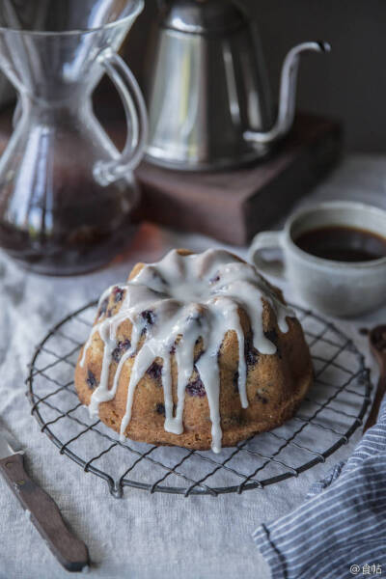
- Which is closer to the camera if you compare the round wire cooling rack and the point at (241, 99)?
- the round wire cooling rack
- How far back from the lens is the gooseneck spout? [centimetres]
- 121.3 centimetres
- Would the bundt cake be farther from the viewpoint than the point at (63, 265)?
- no
